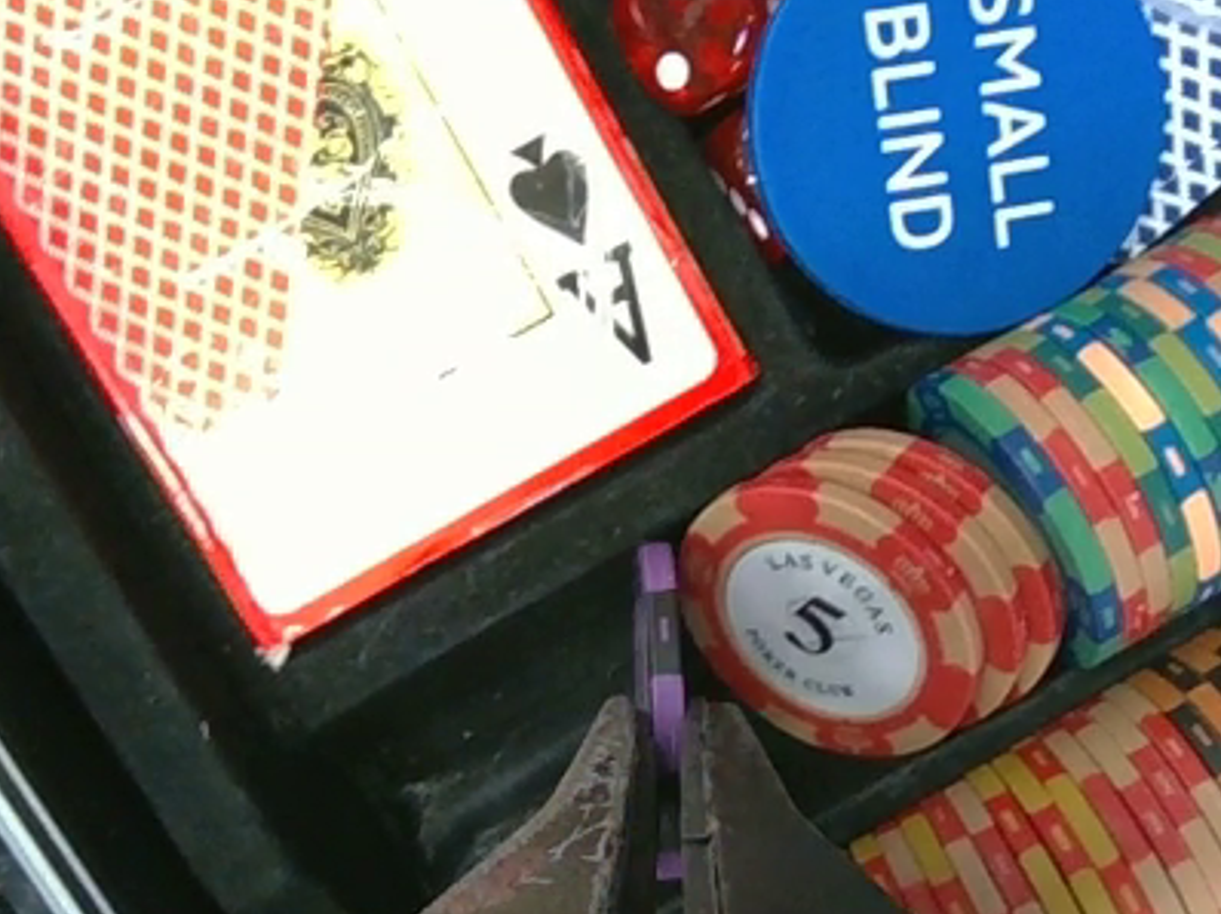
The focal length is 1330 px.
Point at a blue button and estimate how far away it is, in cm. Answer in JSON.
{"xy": [958, 102], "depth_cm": 15.0}
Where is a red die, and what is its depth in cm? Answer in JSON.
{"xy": [685, 4], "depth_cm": 15.0}
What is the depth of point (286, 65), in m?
0.145
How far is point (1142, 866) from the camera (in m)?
0.148
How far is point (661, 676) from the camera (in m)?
0.140
